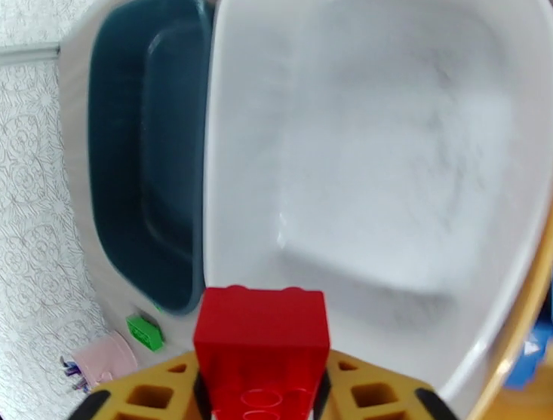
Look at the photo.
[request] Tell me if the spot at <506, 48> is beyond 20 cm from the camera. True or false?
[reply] false
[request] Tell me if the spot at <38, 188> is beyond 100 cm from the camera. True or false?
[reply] false
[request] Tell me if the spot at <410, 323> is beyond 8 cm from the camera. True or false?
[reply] true
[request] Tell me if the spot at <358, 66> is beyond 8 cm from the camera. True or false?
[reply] true
